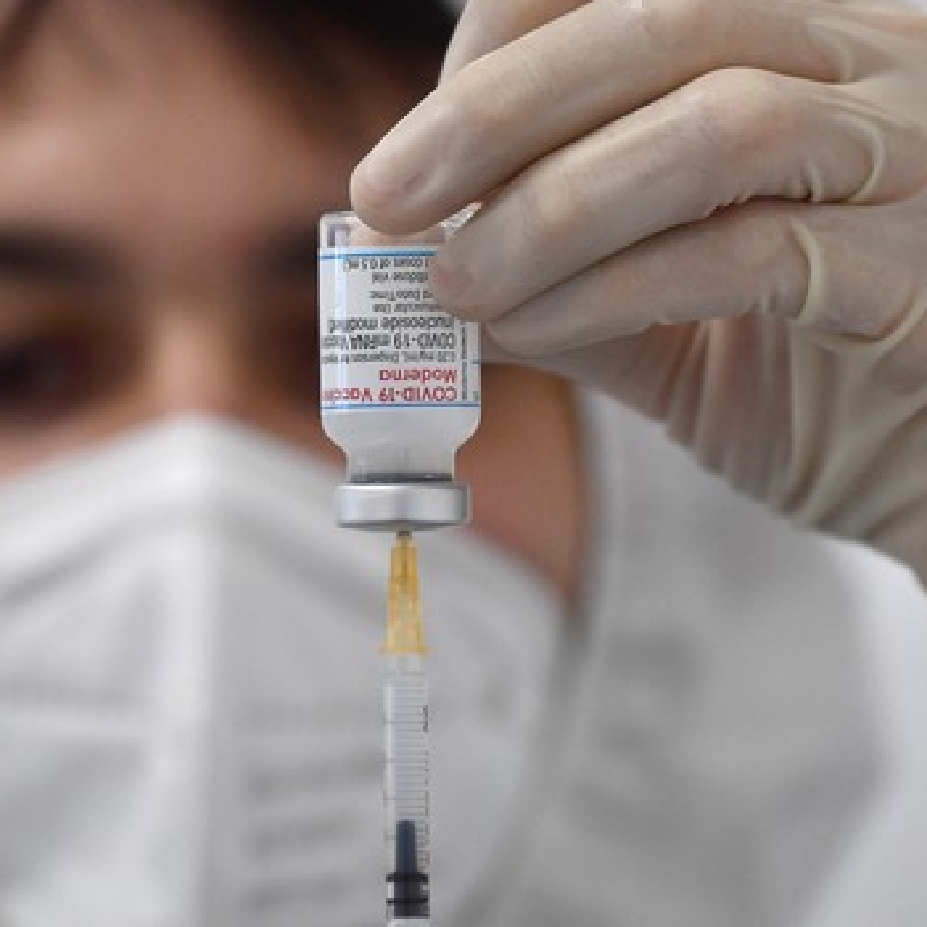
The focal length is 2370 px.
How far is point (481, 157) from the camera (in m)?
0.378
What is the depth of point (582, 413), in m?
0.535
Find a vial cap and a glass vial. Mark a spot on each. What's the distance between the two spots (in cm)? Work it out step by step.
Vial cap: pixel (402, 505), depth ≈ 35.4 cm
Glass vial: pixel (392, 378), depth ≈ 35.7 cm
Offset across the image ≈ 1.9 cm
Depth offset = 35.7 − 35.4 = 0.3 cm
Distance = √(offset across the image² + depth offset²) = √(1.9² + 0.3²) = 1.9 cm
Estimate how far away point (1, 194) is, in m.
0.520
